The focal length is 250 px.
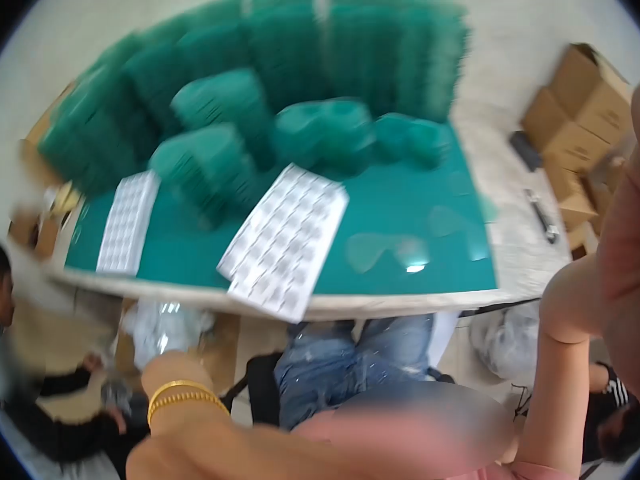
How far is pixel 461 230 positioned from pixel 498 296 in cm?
16.5

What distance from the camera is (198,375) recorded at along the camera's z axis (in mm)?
193

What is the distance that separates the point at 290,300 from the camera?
407 mm

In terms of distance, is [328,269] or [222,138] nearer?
[222,138]

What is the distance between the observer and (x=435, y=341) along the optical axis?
1.029 meters

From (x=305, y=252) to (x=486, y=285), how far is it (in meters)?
0.372

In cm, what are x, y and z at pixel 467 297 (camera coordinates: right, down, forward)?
(28.5, 11.2, 40.7)

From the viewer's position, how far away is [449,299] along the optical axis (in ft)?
1.343

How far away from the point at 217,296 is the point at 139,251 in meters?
0.264

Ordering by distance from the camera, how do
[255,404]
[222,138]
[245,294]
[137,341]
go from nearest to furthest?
[222,138]
[245,294]
[255,404]
[137,341]

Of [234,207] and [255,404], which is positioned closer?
[234,207]

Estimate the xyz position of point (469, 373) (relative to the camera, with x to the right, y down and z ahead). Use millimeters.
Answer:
(784, 705, 983)

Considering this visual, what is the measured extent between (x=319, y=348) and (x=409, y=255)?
29.4 centimetres

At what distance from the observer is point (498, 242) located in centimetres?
43.9

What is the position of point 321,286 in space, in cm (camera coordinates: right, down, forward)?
(0.2, 8.1, 43.4)

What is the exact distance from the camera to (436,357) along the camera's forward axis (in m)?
1.020

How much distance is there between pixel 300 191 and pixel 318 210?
6.1 centimetres

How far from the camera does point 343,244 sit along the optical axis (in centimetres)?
45.8

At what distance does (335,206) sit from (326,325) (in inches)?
12.18

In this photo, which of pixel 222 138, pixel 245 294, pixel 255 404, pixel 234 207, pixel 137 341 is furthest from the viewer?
pixel 137 341

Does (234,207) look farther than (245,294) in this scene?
Yes

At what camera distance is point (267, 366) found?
2.039ft

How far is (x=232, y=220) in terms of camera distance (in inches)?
18.71
